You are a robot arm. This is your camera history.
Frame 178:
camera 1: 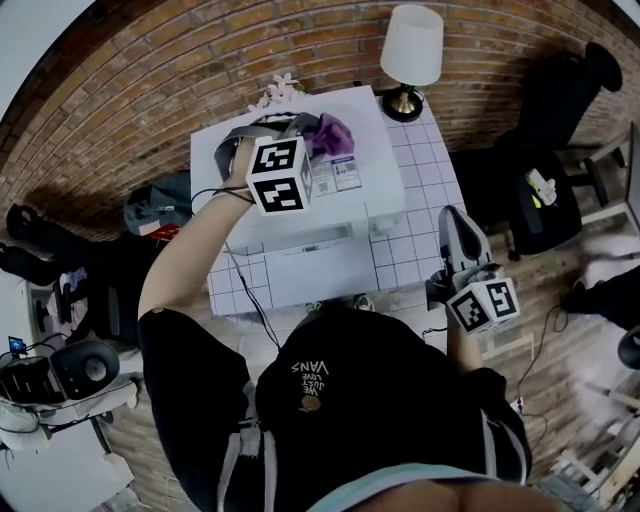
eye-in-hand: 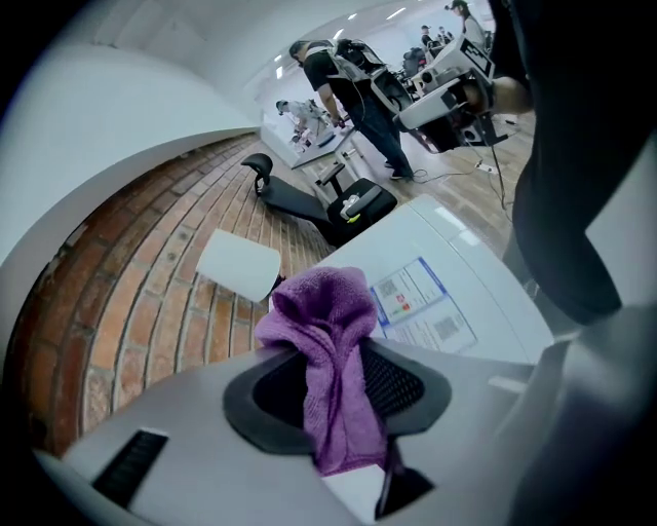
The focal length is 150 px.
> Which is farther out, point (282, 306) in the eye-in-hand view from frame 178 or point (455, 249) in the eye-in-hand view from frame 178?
point (455, 249) in the eye-in-hand view from frame 178
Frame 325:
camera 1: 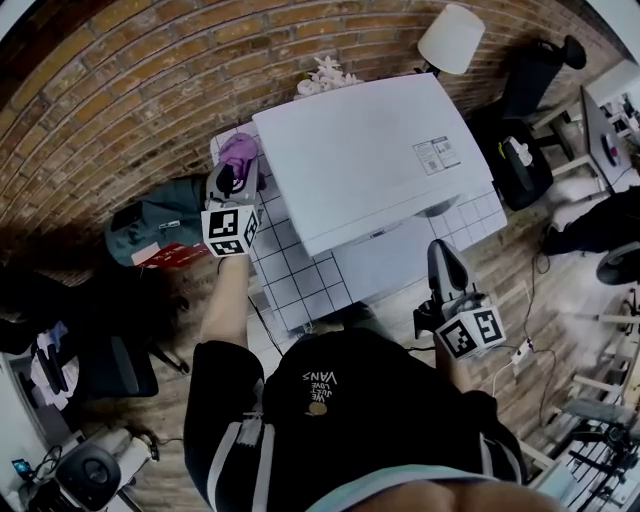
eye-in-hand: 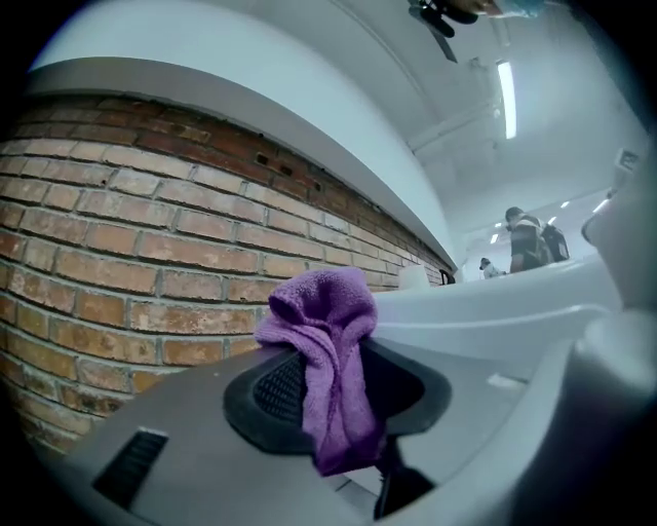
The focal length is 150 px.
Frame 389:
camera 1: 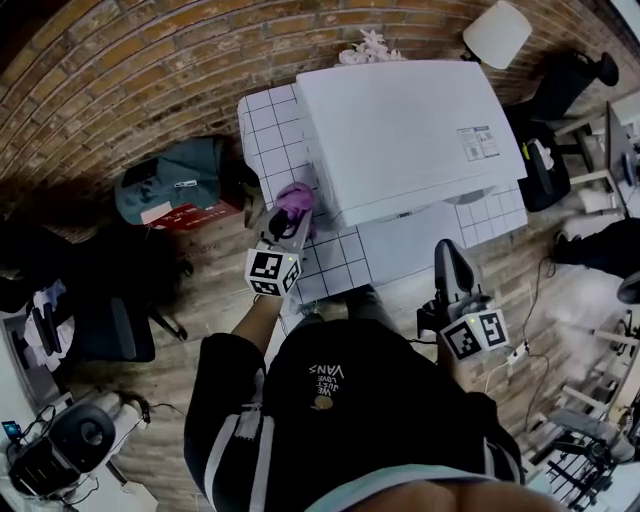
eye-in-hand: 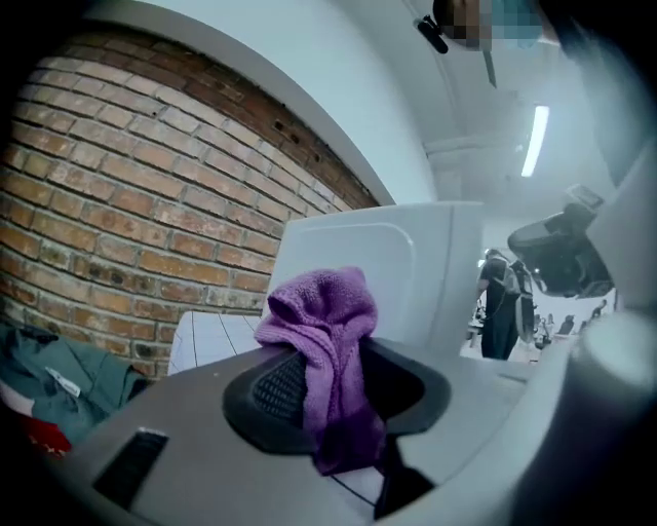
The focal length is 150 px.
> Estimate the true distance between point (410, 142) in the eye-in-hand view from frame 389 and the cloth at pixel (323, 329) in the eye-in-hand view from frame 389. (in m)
1.615
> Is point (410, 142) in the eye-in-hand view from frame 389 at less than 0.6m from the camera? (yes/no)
no
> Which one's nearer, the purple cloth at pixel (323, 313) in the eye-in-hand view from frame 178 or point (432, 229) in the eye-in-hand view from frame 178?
purple cloth at pixel (323, 313) in the eye-in-hand view from frame 178
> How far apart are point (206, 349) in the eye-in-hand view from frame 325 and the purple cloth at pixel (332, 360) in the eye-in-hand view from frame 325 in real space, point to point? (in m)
0.271
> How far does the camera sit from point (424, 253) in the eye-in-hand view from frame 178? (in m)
0.140
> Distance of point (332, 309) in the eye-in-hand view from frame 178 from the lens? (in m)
0.096
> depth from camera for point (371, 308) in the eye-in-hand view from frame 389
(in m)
0.097
